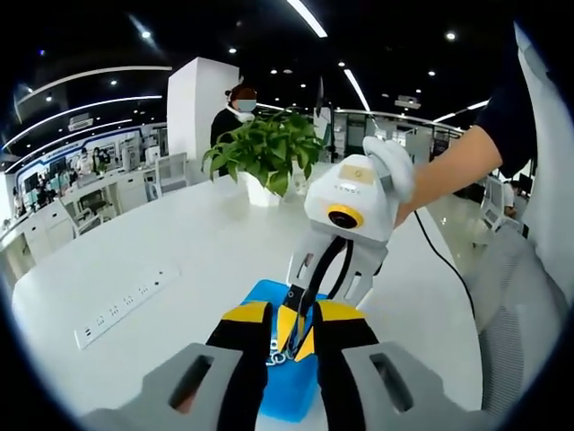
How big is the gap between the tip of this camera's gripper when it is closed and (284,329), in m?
0.055

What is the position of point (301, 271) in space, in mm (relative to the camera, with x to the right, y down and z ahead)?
(10, 51, 171)

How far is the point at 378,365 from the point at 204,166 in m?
0.625

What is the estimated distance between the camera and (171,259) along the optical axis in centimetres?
36.3

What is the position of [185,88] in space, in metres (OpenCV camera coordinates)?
(-1.779, -2.160, 2.285)

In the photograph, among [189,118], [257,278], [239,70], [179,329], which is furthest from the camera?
[239,70]

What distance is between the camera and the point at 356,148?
5.130 m

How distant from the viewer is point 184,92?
232.7 centimetres

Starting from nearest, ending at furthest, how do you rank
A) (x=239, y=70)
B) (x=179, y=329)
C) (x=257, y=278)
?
(x=179, y=329), (x=257, y=278), (x=239, y=70)

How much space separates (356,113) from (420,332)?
5831 mm

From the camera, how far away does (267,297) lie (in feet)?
0.851

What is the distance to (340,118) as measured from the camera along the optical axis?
5.056 m

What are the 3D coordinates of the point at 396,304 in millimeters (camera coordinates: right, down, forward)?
(178, 148, 256)

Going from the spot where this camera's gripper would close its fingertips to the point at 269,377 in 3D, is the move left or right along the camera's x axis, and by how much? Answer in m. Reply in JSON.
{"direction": "left", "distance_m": 0.028}

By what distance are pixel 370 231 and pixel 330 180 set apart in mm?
50

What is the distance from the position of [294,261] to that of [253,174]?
391 mm

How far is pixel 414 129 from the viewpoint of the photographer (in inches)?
169.08

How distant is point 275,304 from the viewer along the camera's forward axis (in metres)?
0.265

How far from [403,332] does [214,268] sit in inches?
14.07

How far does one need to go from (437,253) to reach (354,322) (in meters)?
0.457

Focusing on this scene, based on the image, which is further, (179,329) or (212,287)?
(212,287)

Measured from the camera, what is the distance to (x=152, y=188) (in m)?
2.024

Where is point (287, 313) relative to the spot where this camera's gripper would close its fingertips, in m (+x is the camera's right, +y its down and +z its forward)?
(-0.006, 0.029, 0.039)

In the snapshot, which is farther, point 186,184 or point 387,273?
point 186,184

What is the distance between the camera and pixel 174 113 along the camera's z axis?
8.472 feet

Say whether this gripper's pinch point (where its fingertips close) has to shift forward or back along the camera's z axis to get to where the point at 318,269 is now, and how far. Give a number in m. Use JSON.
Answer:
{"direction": "forward", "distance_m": 0.053}

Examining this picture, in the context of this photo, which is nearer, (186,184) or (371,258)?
(371,258)
